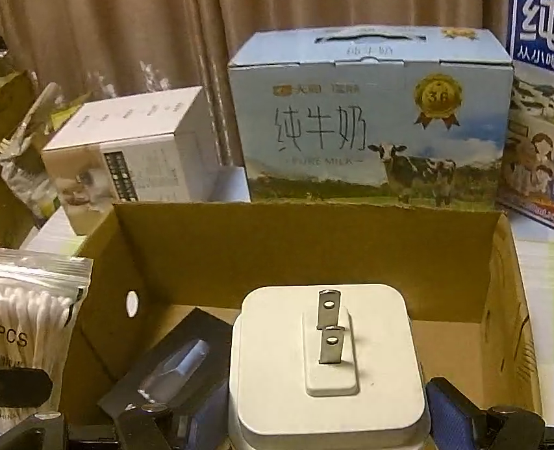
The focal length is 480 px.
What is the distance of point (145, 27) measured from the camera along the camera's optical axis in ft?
4.741

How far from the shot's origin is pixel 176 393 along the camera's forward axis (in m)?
0.345

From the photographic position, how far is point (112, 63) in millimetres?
1561

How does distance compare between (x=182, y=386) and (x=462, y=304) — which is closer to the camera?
(x=182, y=386)

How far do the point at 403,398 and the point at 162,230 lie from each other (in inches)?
13.15

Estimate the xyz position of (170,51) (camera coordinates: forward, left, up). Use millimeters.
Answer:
(1501, 355, 568)

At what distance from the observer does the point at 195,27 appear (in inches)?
53.92

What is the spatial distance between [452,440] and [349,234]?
0.281 meters

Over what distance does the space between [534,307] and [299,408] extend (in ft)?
1.256

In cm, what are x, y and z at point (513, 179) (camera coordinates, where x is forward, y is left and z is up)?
(50.8, -26.7, 5.6)

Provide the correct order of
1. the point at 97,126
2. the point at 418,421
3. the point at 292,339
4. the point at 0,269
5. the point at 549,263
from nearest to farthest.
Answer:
the point at 418,421 → the point at 292,339 → the point at 0,269 → the point at 549,263 → the point at 97,126

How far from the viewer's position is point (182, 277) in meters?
0.451

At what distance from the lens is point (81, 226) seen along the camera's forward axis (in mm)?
597

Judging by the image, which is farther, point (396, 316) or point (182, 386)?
point (182, 386)

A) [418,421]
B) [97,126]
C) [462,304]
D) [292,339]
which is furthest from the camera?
[97,126]

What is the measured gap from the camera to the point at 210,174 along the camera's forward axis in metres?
0.625

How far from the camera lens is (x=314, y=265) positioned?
1.327ft

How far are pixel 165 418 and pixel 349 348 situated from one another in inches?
2.06

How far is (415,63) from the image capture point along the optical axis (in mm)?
412

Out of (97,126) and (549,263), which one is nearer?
(549,263)

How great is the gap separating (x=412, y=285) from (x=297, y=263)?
0.098 metres

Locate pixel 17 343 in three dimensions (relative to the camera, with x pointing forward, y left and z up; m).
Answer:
(0.195, 0.119, -0.051)

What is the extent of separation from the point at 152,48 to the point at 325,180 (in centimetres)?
121.4
